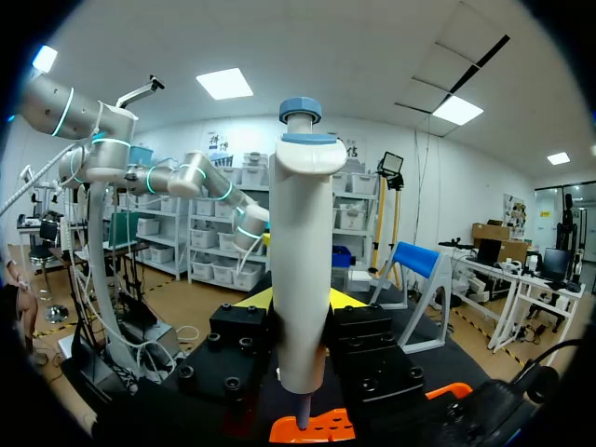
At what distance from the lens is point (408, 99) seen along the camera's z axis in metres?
1.87

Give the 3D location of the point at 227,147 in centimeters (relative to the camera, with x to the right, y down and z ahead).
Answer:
(-118.6, -112.2, 283.4)

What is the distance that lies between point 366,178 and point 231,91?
2047 mm

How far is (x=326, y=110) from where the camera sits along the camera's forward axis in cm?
256.4

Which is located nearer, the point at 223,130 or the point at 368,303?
the point at 368,303

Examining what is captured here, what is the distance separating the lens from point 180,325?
1.35 meters

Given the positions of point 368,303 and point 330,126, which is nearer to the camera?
point 368,303

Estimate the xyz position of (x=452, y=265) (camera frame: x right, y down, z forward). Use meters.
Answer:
(2.391, 0.762, 2.401)

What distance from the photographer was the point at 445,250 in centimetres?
204.2

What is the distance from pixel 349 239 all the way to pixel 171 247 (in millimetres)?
2862

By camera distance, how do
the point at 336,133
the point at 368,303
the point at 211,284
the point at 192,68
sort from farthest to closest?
the point at 336,133 > the point at 211,284 > the point at 192,68 > the point at 368,303

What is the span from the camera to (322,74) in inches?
68.01

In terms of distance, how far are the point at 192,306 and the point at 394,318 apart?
6.615 ft

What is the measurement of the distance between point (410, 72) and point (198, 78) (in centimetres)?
236.7

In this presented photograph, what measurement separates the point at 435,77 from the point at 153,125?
4.60 meters

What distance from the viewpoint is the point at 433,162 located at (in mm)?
2587

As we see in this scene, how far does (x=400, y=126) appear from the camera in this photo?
8.597ft

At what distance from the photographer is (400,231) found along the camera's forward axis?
8.624 ft

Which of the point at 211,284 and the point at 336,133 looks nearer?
the point at 211,284

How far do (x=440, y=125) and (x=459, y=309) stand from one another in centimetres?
272.0

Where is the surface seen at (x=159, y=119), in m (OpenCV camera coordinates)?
(-2.637, -1.822, 2.584)

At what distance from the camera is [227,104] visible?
243.9 centimetres

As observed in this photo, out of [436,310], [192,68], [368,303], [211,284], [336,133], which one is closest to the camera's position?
[368,303]
